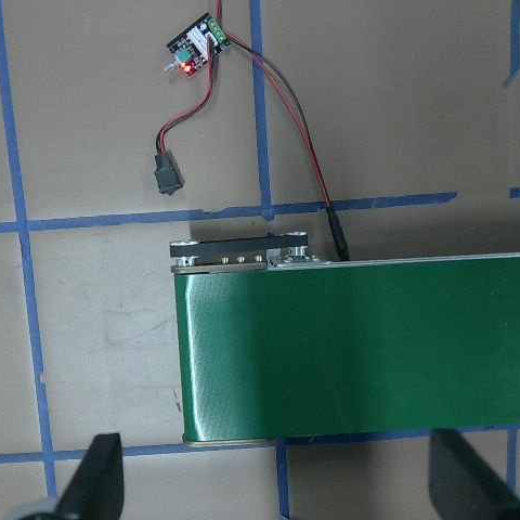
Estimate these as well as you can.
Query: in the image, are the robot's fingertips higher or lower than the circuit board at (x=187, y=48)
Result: The robot's fingertips are lower in the image.
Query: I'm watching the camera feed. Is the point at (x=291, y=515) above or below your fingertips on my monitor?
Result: In the photo, the point at (x=291, y=515) is below the fingertips.
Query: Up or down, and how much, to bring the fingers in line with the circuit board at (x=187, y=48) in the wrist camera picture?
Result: That's 22.0 cm up, gripper frame.
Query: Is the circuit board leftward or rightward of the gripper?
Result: From what I can see, left.
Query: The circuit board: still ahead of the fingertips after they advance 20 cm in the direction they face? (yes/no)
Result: Yes.
